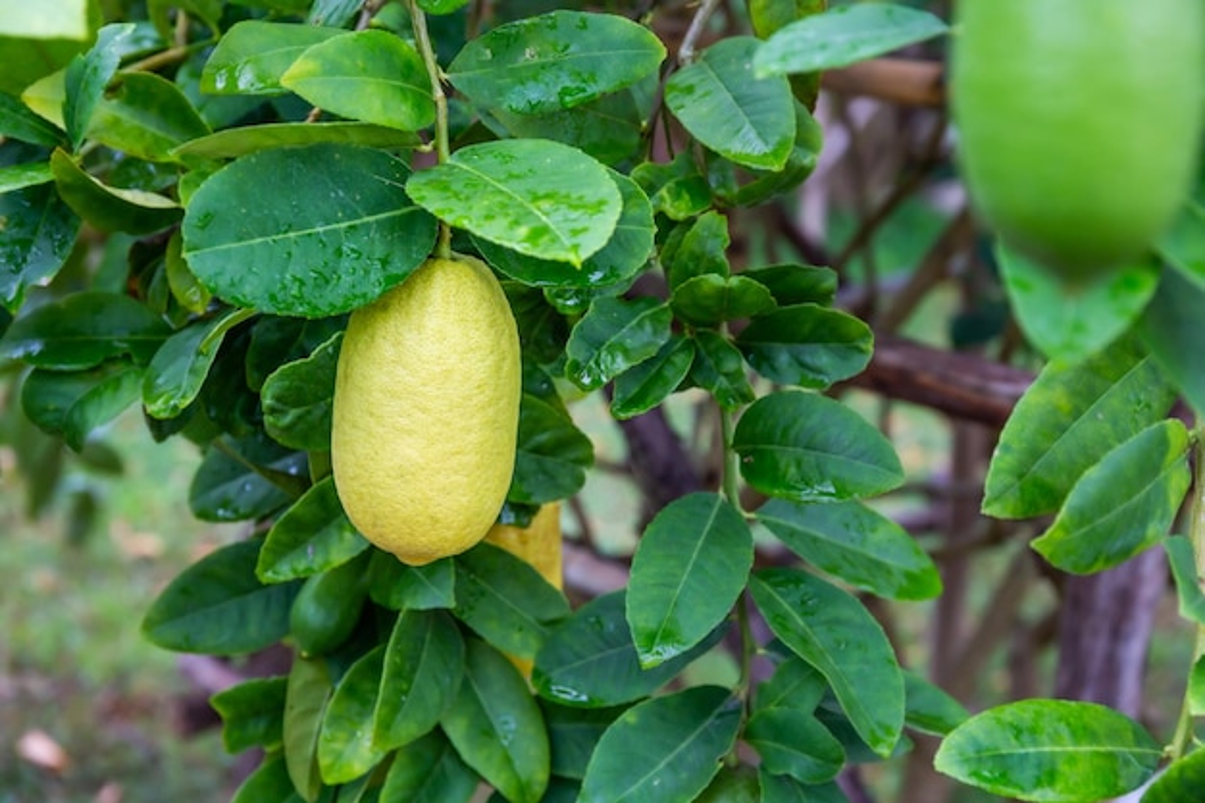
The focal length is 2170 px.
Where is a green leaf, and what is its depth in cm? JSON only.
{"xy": [307, 230], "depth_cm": 72.5}
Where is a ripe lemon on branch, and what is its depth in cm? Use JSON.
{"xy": [428, 411], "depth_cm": 75.0}
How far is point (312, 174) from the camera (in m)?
0.736
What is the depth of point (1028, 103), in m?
0.514
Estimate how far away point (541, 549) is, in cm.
97.3
